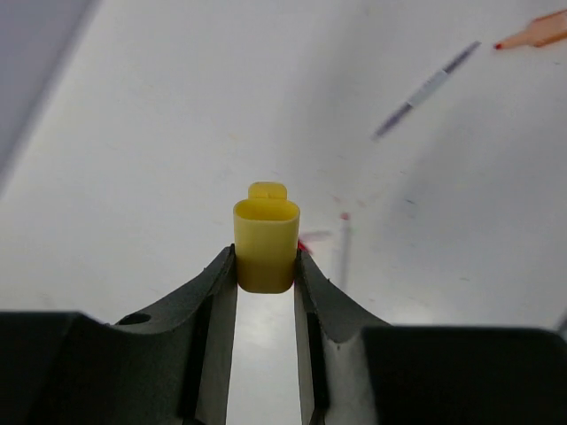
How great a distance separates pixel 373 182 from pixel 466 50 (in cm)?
16.9

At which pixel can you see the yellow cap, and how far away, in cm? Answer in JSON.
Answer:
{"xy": [267, 234], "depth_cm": 12.3}

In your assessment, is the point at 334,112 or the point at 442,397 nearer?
the point at 442,397

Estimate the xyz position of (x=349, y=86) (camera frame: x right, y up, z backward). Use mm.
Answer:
(77, 147, -396)

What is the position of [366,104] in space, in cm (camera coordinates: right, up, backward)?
(9.5, 12.5, -38.9)

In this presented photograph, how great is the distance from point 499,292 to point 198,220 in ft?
1.13

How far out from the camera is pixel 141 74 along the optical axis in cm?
47.4

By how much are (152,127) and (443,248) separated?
1.280ft

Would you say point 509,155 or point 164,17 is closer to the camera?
point 509,155

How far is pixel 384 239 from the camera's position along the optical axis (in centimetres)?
37.9

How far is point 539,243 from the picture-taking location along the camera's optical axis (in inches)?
13.34

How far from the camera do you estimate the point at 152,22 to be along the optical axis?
473mm

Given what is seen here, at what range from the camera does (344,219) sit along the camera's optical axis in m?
0.39

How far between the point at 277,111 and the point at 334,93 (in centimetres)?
7.0

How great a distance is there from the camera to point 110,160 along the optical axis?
482 mm

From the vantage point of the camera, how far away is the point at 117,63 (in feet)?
1.59

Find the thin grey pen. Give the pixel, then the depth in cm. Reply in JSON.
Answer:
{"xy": [427, 88], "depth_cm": 37.2}

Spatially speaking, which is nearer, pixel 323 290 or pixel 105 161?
pixel 323 290

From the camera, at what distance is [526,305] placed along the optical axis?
340mm
